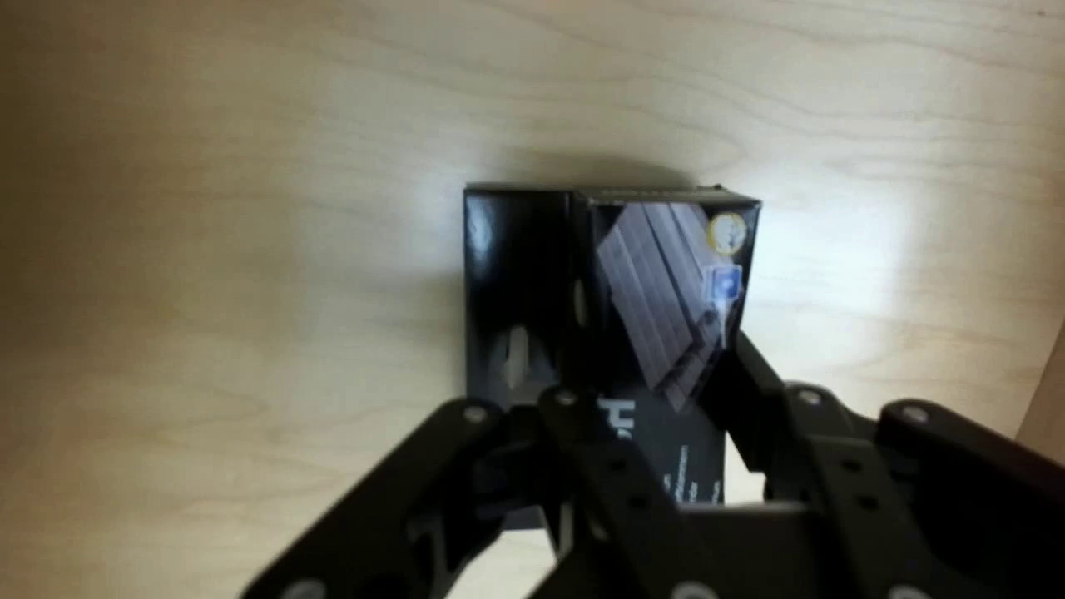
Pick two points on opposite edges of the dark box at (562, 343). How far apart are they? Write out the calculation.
Physical span ≈ 7.1 cm
Opposite edges: (467, 343), (729, 345)
Span in pixels = √((729 − 467)² + (345 − 343)²) = 262 px
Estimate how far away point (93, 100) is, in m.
0.158
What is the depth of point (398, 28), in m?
0.158
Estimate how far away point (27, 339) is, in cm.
17.5
